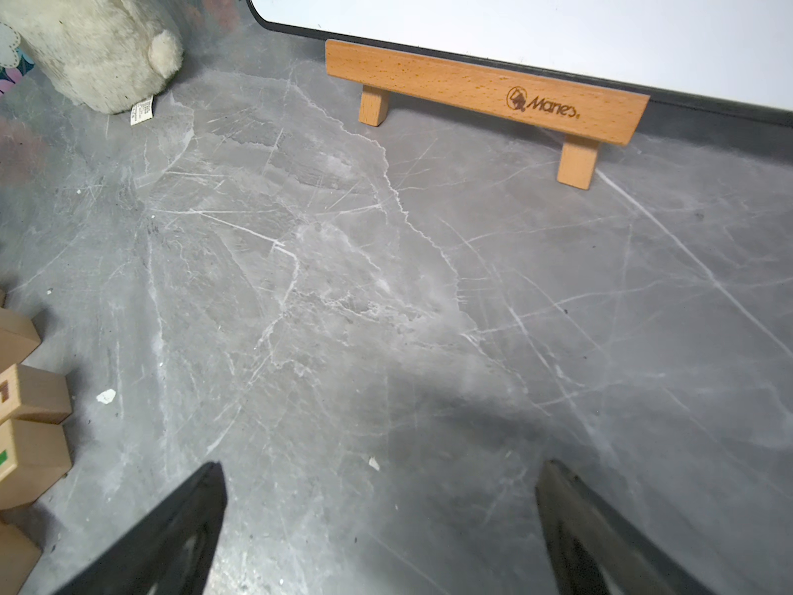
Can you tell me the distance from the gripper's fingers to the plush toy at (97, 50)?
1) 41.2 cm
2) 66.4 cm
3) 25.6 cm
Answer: 1)
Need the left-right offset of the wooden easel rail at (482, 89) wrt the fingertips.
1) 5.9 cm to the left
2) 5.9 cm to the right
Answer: 2)
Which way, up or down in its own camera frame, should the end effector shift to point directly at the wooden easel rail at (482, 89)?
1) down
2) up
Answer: 2)
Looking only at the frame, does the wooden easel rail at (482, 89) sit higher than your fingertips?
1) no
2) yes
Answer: 2)
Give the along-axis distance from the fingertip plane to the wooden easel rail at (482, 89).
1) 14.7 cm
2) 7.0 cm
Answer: 1)
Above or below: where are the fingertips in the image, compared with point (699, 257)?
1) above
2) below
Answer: 2)
